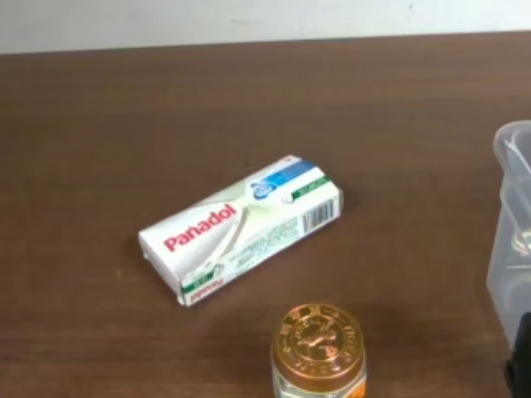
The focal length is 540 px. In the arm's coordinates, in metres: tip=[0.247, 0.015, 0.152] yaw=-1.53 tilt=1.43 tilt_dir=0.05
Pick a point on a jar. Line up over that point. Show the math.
Jar: pixel (316, 342)
Going straight down, the gripper lands: below the image
Error right in the image ≈ 0.019 m
Error up in the image ≈ 0.081 m
Image right, in the arm's axes = (cos(yaw), sin(yaw)) = (cos(-1.53), sin(-1.53)) = (0.041, -0.999)
Image up, in the arm's axes = (-sin(yaw), cos(yaw)) = (0.999, 0.041)
Move = error right * image right + error up * image up = 0.019 * (0.041, -0.999) + 0.081 * (0.999, 0.041) = (0.082, -0.016) m
Target = tip + move = (0.247, 0.015) + (0.082, -0.016) = (0.329, -0.001) m
Length of the move = sqrt(0.082^2 + (-0.016)^2) = 0.084 m
Lined up before moving (within 0.02 m)? 0.084 >= 0.02, so no
